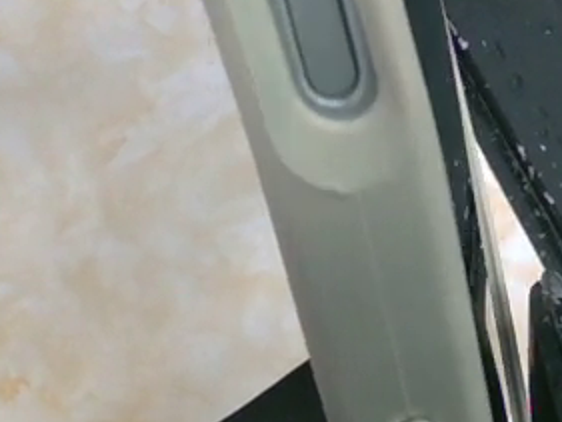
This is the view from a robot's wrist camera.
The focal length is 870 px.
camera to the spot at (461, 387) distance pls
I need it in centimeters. Its depth is about 6.5 cm.
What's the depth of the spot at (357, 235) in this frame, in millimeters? Its depth is about 62 mm.
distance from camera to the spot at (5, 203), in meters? Looks like 0.391 m.
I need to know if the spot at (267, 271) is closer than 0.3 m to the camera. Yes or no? no
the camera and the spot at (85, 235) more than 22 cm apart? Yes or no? yes
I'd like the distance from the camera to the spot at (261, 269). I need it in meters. Approximately 0.360 m.
